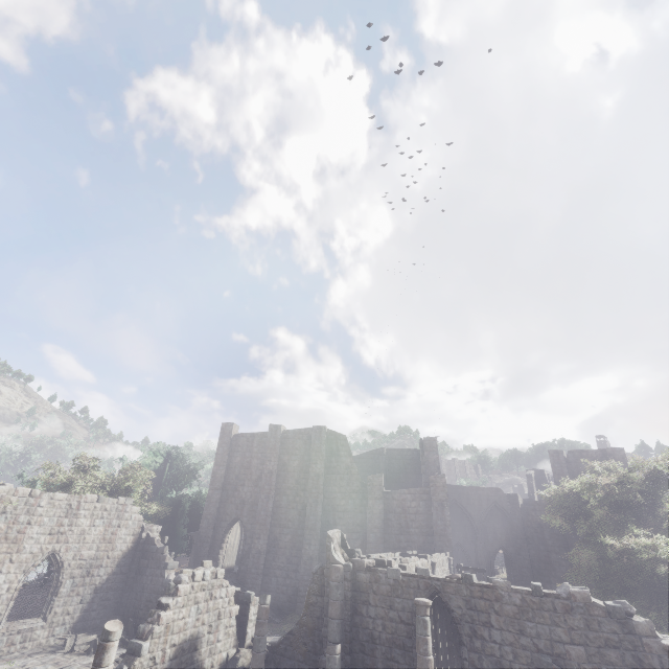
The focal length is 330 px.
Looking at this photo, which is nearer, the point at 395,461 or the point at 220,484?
the point at 220,484

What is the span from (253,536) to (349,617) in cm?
1507

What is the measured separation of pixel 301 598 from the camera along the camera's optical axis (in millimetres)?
24672

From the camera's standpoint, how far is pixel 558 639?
11.8 m

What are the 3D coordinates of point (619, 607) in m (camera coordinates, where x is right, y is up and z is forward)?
(9.78, -9.38, 11.48)

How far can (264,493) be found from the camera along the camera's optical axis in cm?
2878

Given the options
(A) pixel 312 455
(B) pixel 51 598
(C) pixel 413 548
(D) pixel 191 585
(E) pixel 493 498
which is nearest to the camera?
(D) pixel 191 585

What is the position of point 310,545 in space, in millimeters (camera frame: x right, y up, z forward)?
(-1845, -16519, 26234)

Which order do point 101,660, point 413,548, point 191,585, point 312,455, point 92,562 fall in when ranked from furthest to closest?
point 312,455 → point 413,548 → point 92,562 → point 191,585 → point 101,660

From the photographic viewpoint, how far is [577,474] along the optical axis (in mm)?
31562

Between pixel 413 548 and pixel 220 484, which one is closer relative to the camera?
pixel 413 548

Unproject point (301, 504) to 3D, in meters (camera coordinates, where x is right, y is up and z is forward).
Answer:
(-2.77, -14.30, 28.16)

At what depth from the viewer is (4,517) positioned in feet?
55.0

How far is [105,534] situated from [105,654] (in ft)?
47.2

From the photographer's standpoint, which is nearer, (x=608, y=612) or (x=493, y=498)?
(x=608, y=612)

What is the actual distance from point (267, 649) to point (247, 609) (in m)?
1.90

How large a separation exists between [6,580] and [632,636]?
2660 centimetres

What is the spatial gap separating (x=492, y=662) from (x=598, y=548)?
11.7 metres

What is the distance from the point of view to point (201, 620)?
14781 millimetres

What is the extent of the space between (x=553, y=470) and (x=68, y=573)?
38757mm

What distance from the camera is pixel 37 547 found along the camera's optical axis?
17.6m

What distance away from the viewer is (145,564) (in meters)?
21.3

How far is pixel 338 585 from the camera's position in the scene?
15.3m
